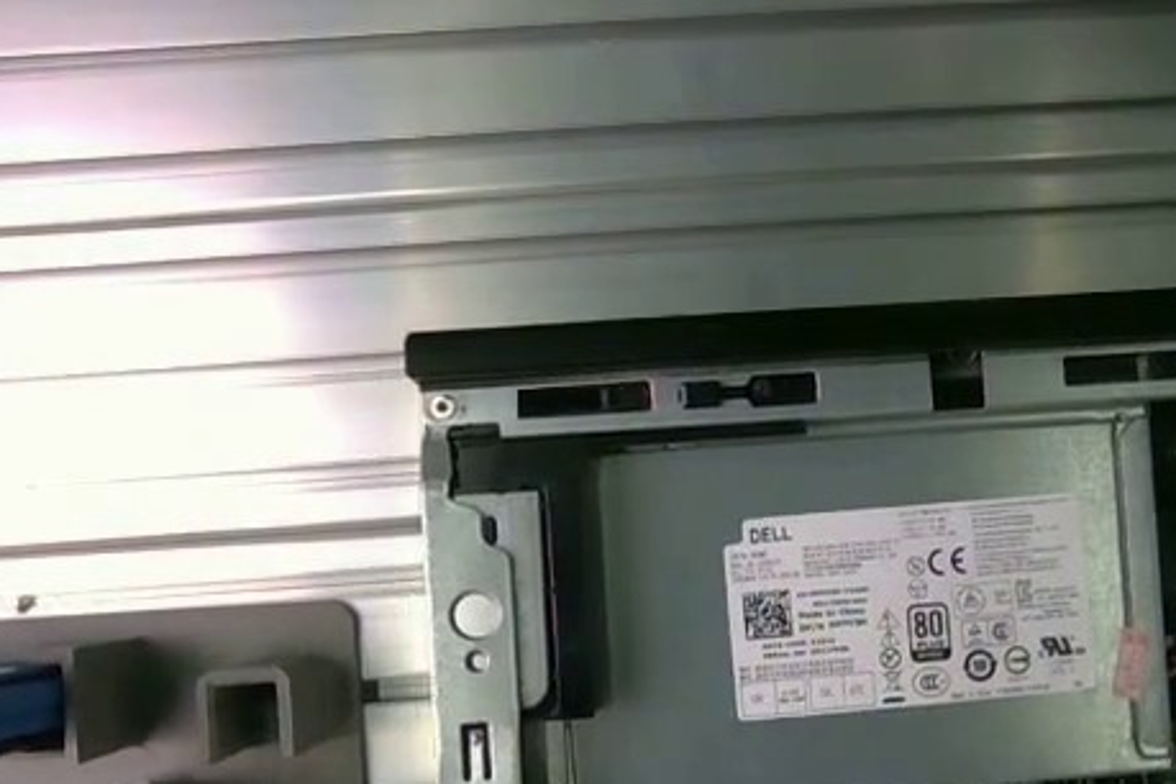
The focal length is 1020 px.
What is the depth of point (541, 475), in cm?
20.2
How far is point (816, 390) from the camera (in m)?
0.21
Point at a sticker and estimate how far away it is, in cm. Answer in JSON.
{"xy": [923, 603], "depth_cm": 21.5}
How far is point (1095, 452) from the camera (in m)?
0.22
